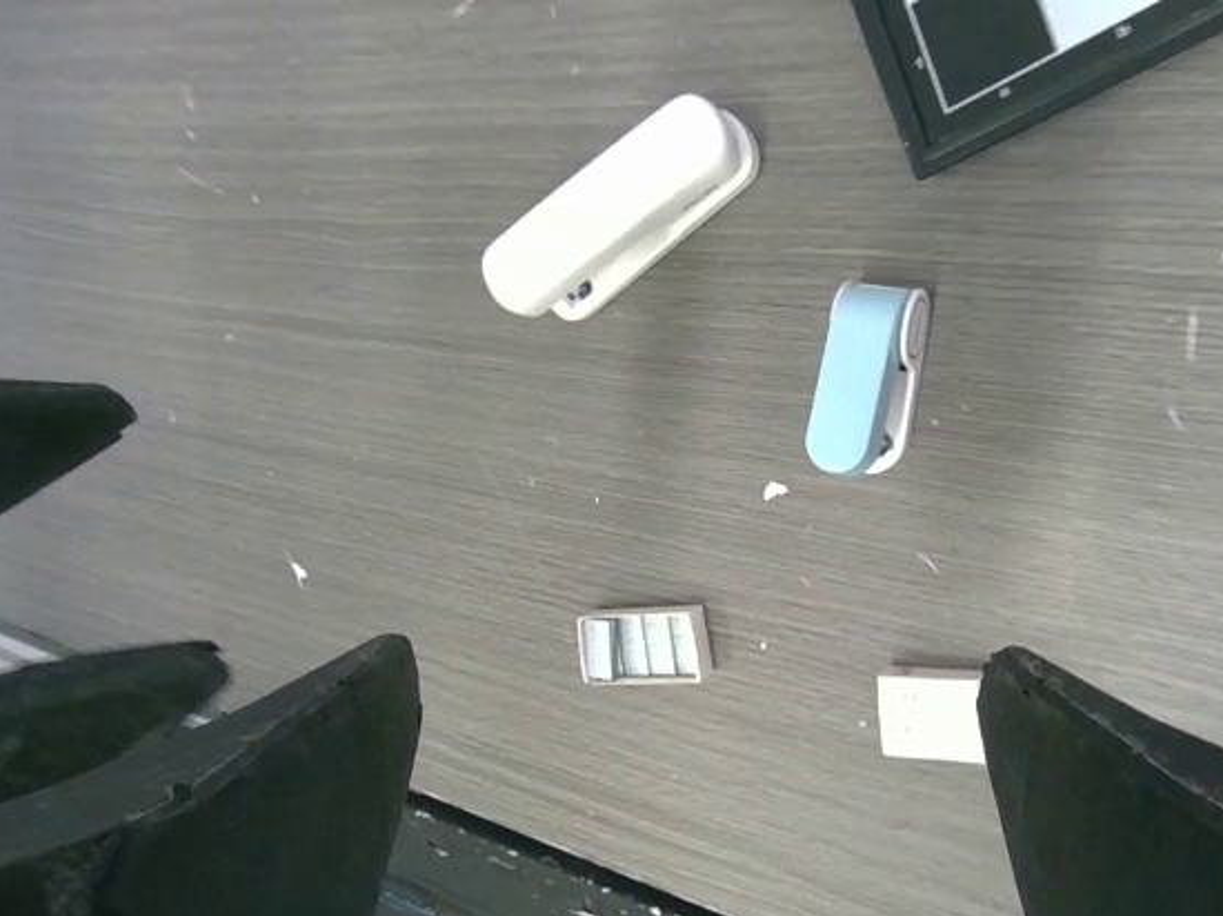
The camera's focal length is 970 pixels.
**Question:** Length of the stapler at (861, 421) (longest side)?
A) 1 centimetre B) 6 centimetres C) 14 centimetres D) 3 centimetres
**Answer:** B

**Question:** What depth would a depth sensor at the camera report for the stapler at (861, 421)?
A) 15 centimetres B) 31 centimetres
**Answer:** B

